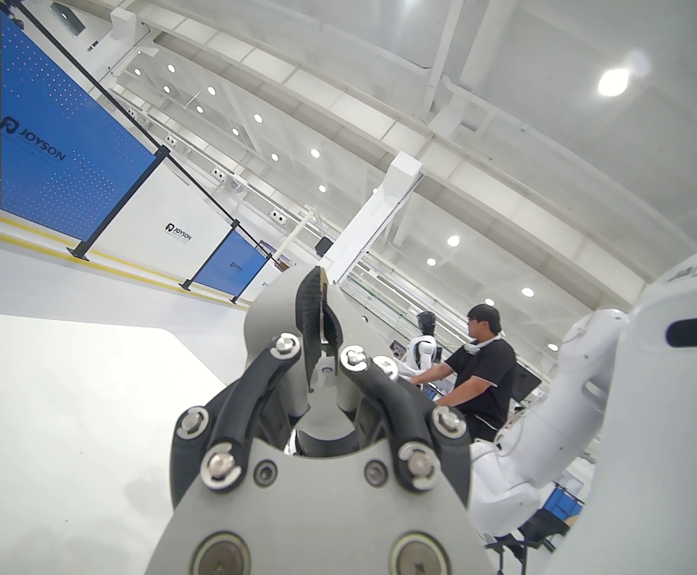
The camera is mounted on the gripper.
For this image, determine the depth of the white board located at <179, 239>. 285 centimetres.
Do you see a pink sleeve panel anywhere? No.
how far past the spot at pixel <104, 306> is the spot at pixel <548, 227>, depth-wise 177 centimetres.
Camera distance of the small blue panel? 407 centimetres.
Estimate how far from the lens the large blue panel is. 151 centimetres.
